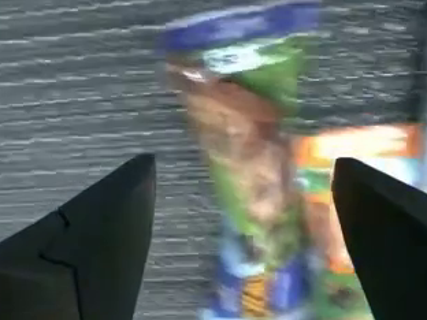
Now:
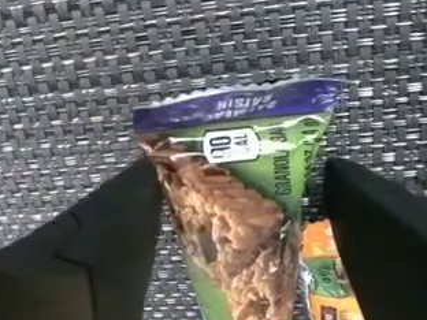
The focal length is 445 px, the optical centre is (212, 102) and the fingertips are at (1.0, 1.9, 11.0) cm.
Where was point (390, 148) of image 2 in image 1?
[362, 61]
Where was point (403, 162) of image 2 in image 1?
[372, 72]
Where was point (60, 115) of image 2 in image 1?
[105, 47]
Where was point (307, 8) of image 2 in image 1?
out of view
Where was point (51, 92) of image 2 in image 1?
[93, 27]
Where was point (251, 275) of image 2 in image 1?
[257, 163]
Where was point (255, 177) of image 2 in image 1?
[256, 84]
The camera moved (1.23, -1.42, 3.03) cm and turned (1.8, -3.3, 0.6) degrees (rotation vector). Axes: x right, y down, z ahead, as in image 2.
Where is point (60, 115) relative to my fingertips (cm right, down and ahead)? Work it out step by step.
Match in image 1: (105, 47)
Lens distortion: small
With the camera's turn undone = (105, 47) rotated by (-1.8, 3.3, -0.6) degrees = (132, 63)
Disparity in x = 132 - 60 = 72 px
Pixels from centre = 132 - 212 = -80 px
Depth = (focal length * move right - pixels from centre * move ahead) / disparity = (445 * 1.23 - (-80) * 3.03) / 72 = (547.35 - (-242.4)) / 72 = 789.75 / 72 = 11.0 cm
Right of the camera = (x - centre x) * depth / focal length = (60 - 212) * 11.0 / 445 = -3.8 cm
Down from the camera = (y - centre y) * depth / focal length = (115 - 102) * 11.0 / 445 = 0.3 cm
Offset = (right, down, depth) - fingertips = (-3.8, 0.3, 11.0) - (1.0, 1.9, 11.0) = (-4.8, -1.6, 0.0) cm
Between the fingers? maybe
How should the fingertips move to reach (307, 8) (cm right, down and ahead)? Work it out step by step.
Match in image 1: out of view, so can't triangulate
Depth by eye ≈ 9.9 cm
Right of the camera = (x - centre x) * depth / focal length = (307 - 212) * 9.9 / 445 = 2.1 cm
Down from the camera = (y - centre y) * depth / focal length = (8 - 102) * 9.9 / 445 = -2.1 cm
Offset = (right, down, depth) - fingertips = (2.1, -2.1, 9.9) - (1.0, 1.9, 11.0) = (1.1, -4.0, -1.1) cm
Between the fingers? no
